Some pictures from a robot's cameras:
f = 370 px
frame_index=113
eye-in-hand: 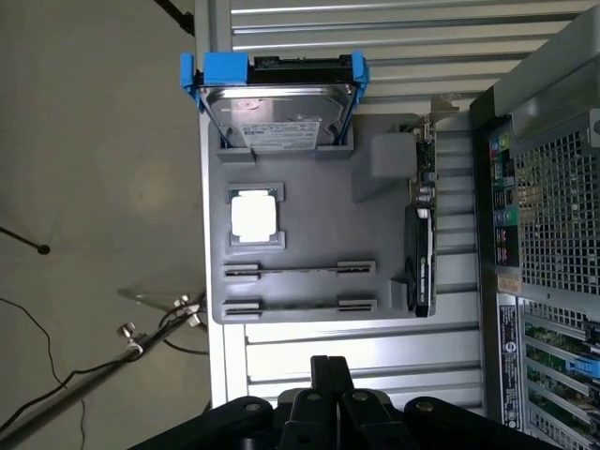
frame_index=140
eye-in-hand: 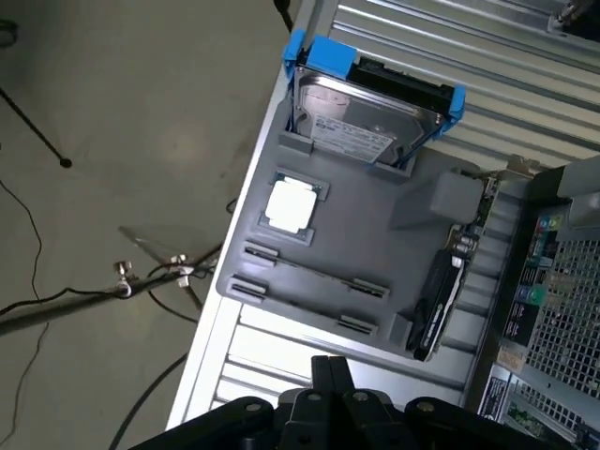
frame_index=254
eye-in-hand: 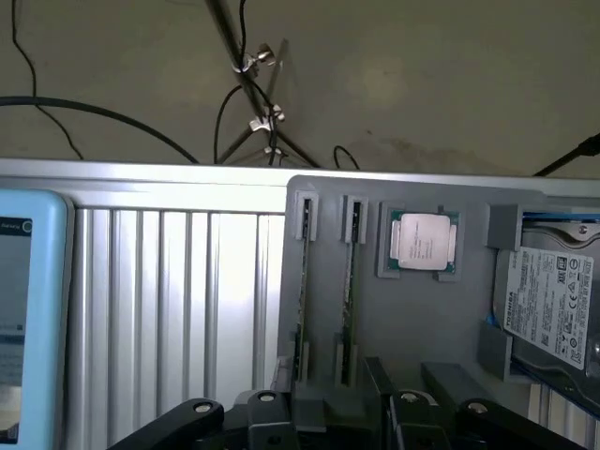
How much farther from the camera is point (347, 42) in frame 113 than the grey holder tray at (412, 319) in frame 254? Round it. 9 centimeters
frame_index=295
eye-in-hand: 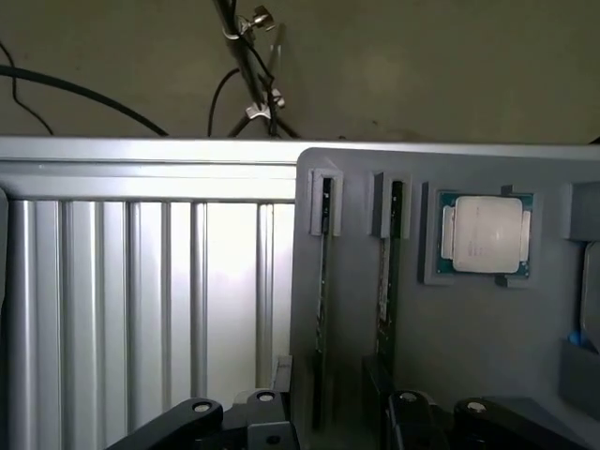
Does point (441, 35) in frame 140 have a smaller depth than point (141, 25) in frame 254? yes
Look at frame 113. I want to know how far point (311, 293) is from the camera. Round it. 36 centimeters
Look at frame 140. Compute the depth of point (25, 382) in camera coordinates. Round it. 119 centimeters
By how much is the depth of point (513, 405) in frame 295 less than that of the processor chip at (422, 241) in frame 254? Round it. 7 centimeters
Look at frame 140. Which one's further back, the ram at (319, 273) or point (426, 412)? the ram at (319, 273)
